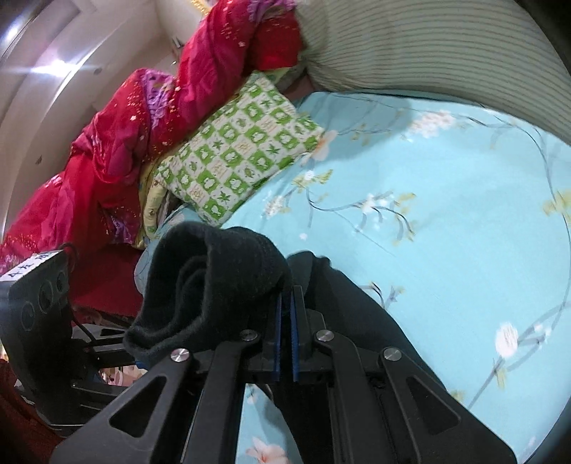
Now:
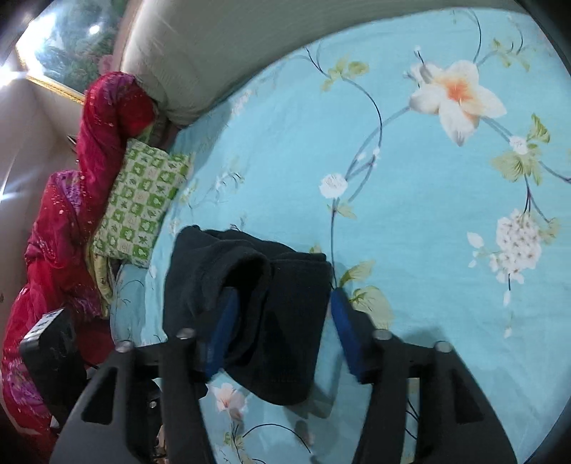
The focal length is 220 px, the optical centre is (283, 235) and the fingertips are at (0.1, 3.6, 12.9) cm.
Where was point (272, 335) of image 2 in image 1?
out of view
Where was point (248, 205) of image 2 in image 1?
[411, 281]
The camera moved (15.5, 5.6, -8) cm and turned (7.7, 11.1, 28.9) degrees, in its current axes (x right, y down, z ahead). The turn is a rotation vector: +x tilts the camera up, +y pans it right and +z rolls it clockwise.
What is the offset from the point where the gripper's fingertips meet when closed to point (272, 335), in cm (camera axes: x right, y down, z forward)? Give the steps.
In image 1: out of view, so can't triangulate
Estimated depth ~ 15.2 cm
Right of the camera ~ -0.8 cm
Down from the camera ~ 7.4 cm
Offset = (right, down, depth) - fingertips = (-0.8, 7.4, 15.2) - (0.1, 3.6, 12.9) = (-0.9, 3.8, 2.3) cm
Is that point where the fingertips would close? no
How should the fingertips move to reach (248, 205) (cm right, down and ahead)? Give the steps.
In image 1: (411, 281)
Lens distortion: too large to triangulate
Estimated depth ~ 29.6 cm
Right of the camera ~ -4.7 cm
Down from the camera ~ -4.2 cm
Offset = (right, down, depth) - fingertips = (-4.7, -4.2, 29.6) - (0.1, 3.6, 12.9) = (-4.8, -7.8, 16.7) cm
Is that point where the fingertips would close? no
